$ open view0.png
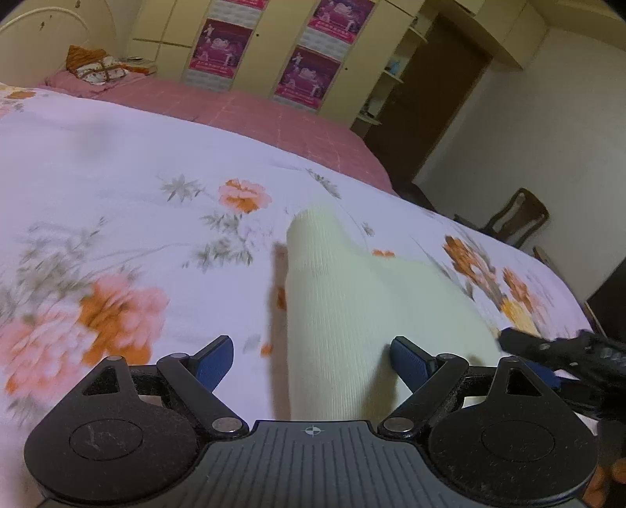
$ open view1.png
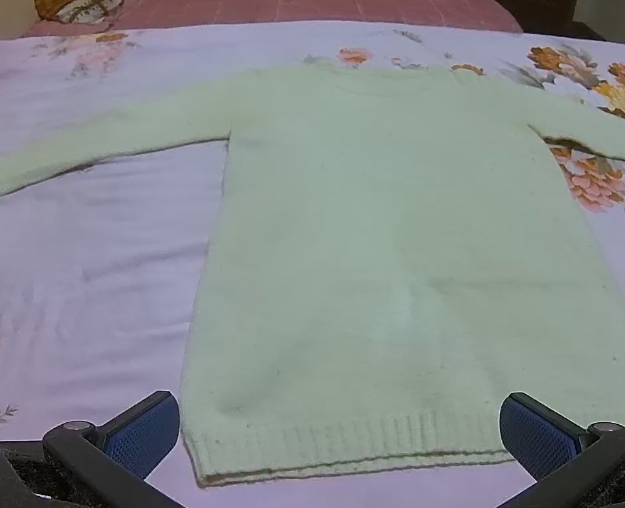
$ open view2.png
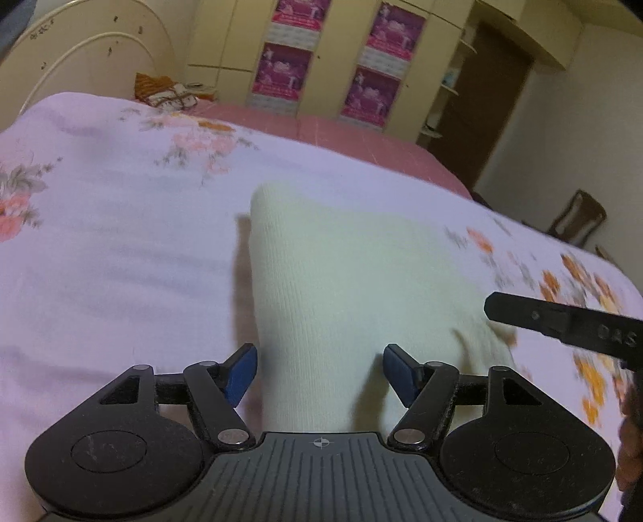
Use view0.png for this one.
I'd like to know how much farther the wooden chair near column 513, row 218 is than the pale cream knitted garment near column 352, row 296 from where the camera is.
1.85m

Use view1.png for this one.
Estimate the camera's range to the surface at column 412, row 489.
0.27m

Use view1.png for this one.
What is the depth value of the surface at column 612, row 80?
0.69m

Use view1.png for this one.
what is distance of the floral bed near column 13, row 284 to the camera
0.39m

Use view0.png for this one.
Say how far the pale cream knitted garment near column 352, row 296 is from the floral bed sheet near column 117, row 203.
0.20m

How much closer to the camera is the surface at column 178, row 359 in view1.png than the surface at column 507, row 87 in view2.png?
2.00m

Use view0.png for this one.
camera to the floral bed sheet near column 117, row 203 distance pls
0.20m

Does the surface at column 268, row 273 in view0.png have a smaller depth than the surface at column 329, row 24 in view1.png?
Yes

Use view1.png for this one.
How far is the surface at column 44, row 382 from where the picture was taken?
0.32m

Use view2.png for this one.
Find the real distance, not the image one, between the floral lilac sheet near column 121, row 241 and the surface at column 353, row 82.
2.43m

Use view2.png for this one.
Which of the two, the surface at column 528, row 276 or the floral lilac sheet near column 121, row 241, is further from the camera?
The surface at column 528, row 276

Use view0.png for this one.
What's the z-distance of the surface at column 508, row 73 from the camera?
2.05m

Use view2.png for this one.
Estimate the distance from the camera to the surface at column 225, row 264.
0.21m

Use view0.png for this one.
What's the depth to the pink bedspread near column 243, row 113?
1.23m

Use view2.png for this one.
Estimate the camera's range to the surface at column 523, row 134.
2.54m

